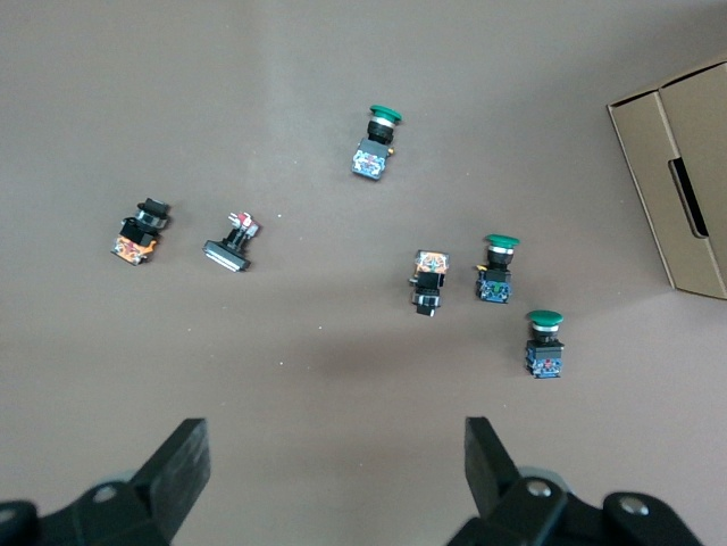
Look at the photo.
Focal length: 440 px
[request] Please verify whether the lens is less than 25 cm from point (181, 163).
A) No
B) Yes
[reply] A
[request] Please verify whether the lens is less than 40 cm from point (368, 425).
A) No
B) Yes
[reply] A
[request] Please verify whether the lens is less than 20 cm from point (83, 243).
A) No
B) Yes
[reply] A
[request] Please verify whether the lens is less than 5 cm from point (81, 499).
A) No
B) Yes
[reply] A
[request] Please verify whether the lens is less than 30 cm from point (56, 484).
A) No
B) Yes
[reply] A
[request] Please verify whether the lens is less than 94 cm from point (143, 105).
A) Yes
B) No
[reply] A
